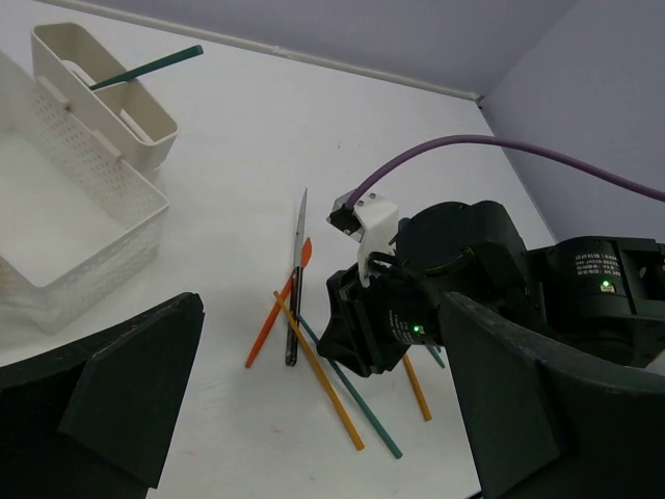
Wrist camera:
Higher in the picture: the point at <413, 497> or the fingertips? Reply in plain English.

The fingertips are higher in the picture.

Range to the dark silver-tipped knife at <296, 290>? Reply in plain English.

That's 46.8 cm.

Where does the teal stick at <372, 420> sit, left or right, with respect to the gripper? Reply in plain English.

Looks like right.

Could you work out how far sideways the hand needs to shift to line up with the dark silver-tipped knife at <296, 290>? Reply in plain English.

Around 3.8 cm to the left.

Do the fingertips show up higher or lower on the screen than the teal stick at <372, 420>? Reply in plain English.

In the photo, the fingertips appear higher than the teal stick at <372, 420>.

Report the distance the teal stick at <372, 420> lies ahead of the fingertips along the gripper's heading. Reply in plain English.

5.6 cm from the fingertips.

